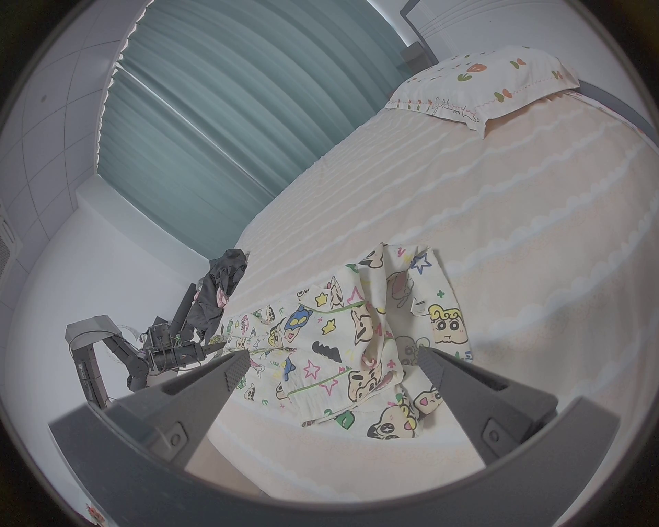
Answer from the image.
does the spot at pixel (353,376) sit closer to the lens than the spot at pixel (195,263) does Answer: yes
Which would the camera see as farther away: the spot at pixel (194,169) or the spot at pixel (181,274)? Answer: the spot at pixel (181,274)
Compare the depth of the spot at pixel (342,183) and the spot at pixel (165,269); which is closer to the camera? Answer: the spot at pixel (342,183)
